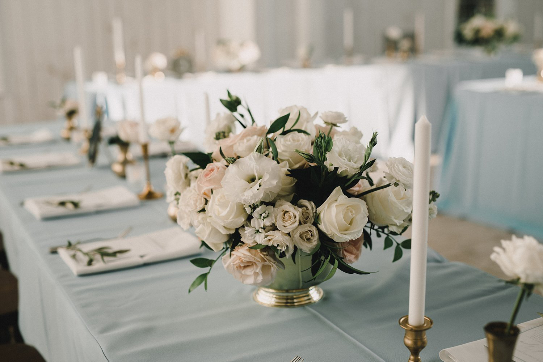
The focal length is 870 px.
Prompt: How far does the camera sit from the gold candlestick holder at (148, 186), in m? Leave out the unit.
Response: 1.95

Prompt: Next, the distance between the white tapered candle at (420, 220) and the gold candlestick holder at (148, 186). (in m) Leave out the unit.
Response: 1.10

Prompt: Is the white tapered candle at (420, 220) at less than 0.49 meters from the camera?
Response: No

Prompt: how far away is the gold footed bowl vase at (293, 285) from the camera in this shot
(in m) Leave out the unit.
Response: 1.27

